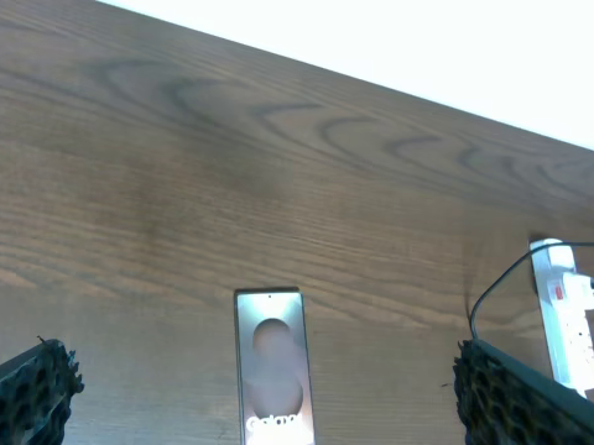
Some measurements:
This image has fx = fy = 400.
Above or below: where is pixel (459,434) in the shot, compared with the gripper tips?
Below
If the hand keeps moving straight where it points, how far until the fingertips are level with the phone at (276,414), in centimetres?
21.1
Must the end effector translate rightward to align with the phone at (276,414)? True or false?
True
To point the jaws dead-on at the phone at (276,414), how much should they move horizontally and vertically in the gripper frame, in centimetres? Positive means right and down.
2.0, 28.4
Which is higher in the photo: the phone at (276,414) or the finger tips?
The finger tips
